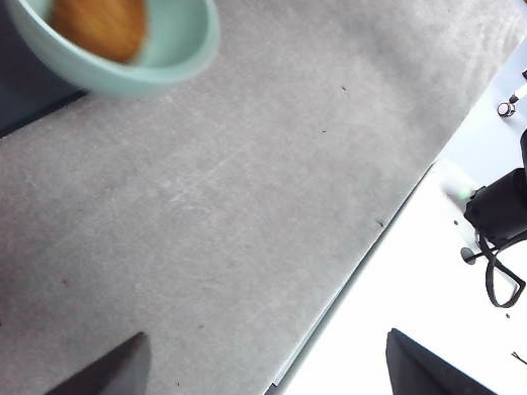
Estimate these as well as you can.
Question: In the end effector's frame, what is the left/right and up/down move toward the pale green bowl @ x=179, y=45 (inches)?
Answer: Left: 2.8 in; up: 3.2 in.

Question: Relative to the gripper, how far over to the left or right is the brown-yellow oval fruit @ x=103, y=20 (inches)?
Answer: Left: 4.6 in.

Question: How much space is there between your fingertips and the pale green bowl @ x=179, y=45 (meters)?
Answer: 0.306 m.

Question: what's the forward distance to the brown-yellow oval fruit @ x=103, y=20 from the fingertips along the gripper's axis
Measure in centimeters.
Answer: 25.1 cm.

